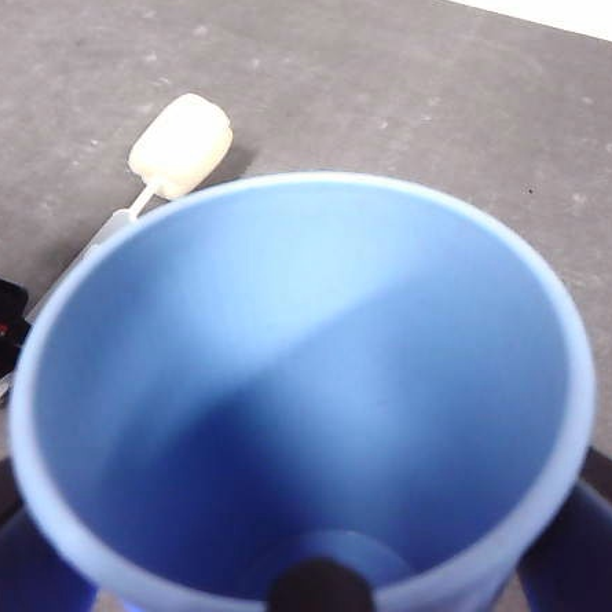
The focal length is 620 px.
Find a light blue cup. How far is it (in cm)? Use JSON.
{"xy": [317, 363], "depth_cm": 12.7}
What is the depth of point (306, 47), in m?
0.646
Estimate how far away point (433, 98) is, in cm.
60.1
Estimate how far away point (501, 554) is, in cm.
6.2
